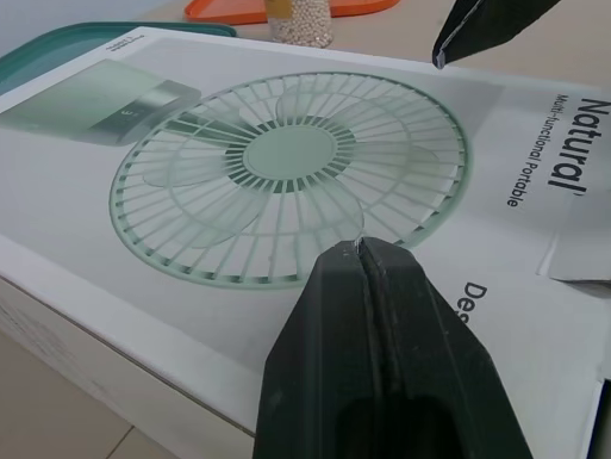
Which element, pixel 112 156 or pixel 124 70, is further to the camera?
pixel 124 70

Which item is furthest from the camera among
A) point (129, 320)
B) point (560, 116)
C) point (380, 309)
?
point (560, 116)

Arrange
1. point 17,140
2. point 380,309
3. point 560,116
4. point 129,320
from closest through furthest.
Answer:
point 380,309, point 129,320, point 560,116, point 17,140

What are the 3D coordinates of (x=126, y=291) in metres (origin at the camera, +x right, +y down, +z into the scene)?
(-0.044, 0.015, 0.117)

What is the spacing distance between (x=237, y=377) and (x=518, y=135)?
0.111 m

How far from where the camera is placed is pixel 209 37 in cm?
24.2

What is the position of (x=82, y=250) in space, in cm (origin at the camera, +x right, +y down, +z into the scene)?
(-6.0, 0.6, 13.0)

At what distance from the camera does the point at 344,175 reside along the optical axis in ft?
0.459

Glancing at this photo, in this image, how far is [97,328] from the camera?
4.32 inches

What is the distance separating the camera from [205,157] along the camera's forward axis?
15.7 cm

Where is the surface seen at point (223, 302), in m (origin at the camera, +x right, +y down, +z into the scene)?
(-0.019, 0.017, 0.110)

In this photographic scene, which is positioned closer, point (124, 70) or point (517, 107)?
point (517, 107)

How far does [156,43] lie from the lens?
245 mm

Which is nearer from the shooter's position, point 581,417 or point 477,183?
point 581,417

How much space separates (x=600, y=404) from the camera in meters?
0.082

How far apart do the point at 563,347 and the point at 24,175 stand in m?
0.170

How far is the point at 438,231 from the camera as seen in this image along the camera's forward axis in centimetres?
11.7

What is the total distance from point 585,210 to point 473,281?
0.038 meters

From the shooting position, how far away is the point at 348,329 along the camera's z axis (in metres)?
0.066

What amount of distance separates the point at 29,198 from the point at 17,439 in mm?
95

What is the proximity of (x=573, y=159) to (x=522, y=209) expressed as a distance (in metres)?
0.028

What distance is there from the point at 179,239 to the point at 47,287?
0.034m

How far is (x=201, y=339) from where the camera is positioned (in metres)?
0.103
